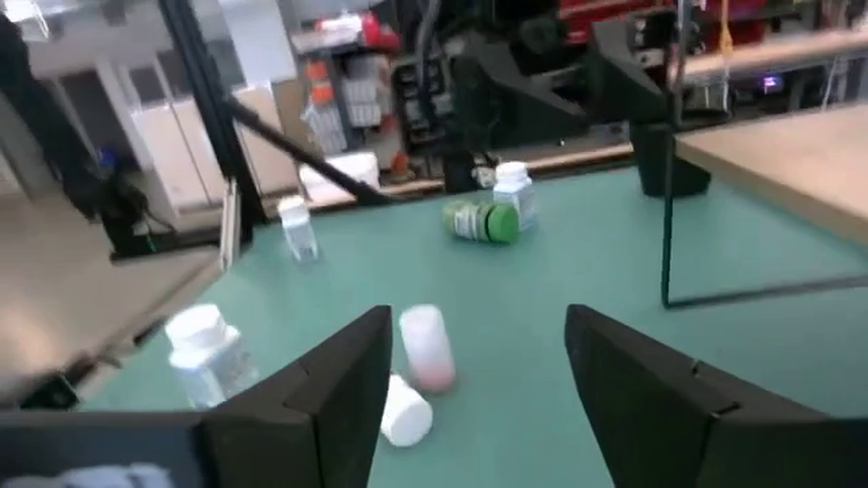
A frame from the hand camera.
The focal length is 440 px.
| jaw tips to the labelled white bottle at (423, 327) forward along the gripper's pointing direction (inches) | 7 |
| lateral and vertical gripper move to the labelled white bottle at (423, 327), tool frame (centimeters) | left by 2 / down by 11 |
